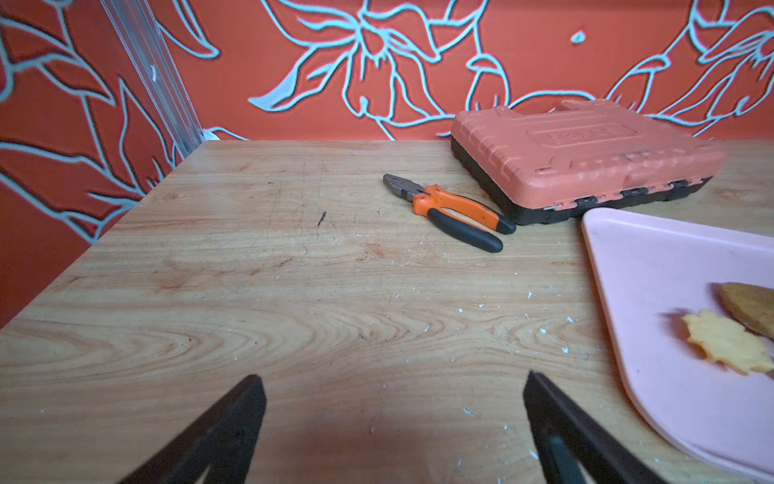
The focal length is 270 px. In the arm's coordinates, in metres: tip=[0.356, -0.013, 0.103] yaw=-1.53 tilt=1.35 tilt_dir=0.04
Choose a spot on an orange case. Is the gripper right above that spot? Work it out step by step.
Orange case: pixel (586, 159)
Spot straight below the gripper: (393, 463)
Gap right in the picture ≈ 0.204 m
Gap up in the picture ≈ 0.226 m
Picture right, in the arm's axes = (cos(yaw), sin(yaw)) = (cos(-1.53), sin(-1.53)) = (0.041, -0.999)
Picture up, in the arm's axes = (-sin(yaw), cos(yaw)) = (0.999, 0.041)
Move = gap right × picture right + gap up × picture up = 0.204 × (0.041, -0.999) + 0.226 × (0.999, 0.041) = (0.234, -0.195) m
Goal = tip + move = (0.356, -0.013) + (0.234, -0.195) = (0.590, -0.208) m
Distance to move = √(0.234² + (-0.195)²) = 0.305 m
Lined up (within 0.02 m)? 0.305 ≥ 0.02, so no
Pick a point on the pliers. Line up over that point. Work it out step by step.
Pliers: pixel (444, 213)
Spot straight below the gripper: (393, 463)
Gap right in the picture ≈ 0.055 m
Gap up in the picture ≈ 0.193 m
Picture right, in the arm's axes = (cos(yaw), sin(yaw)) = (cos(-1.53), sin(-1.53)) = (0.041, -0.999)
Picture up, in the arm's axes = (-sin(yaw), cos(yaw)) = (0.999, 0.041)
Move = gap right × picture right + gap up × picture up = 0.055 × (0.041, -0.999) + 0.193 × (0.999, 0.041) = (0.195, -0.047) m
Goal = tip + move = (0.356, -0.013) + (0.195, -0.047) = (0.551, -0.060) m
Distance to move = √(0.195² + (-0.047)²) = 0.201 m
Lined up before moving (within 0.02 m)? 0.201 ≥ 0.02, so no
